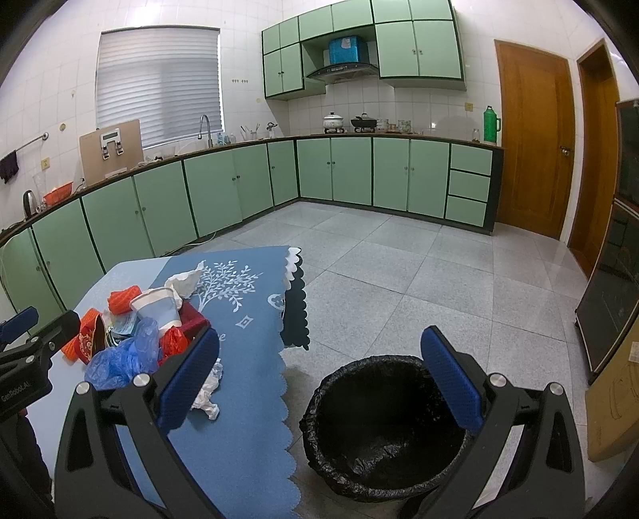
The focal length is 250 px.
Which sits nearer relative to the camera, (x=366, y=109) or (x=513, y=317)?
(x=513, y=317)

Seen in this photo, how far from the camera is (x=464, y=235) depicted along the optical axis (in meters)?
1.74

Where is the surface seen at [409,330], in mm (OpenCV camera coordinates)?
(380, 295, 968)

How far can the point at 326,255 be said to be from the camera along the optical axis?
1.60 m

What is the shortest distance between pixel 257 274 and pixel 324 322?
0.64 m

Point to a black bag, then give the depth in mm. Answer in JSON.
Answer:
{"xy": [383, 423], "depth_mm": 530}

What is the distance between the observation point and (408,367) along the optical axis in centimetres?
49.8

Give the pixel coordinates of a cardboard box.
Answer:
[615,399]

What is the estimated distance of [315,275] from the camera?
1.40 metres

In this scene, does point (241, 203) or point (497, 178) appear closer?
point (497, 178)

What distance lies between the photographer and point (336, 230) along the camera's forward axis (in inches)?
77.00

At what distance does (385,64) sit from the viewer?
163.1 cm

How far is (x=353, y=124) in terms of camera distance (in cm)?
220.1

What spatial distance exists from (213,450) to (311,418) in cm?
26.6

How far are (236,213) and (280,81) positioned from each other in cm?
172.6

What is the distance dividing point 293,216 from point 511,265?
192.1cm

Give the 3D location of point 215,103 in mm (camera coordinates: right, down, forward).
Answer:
(-1129, -1689, 2038)

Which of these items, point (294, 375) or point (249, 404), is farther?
point (294, 375)

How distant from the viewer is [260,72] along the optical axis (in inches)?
91.09

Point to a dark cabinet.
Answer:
(615,287)
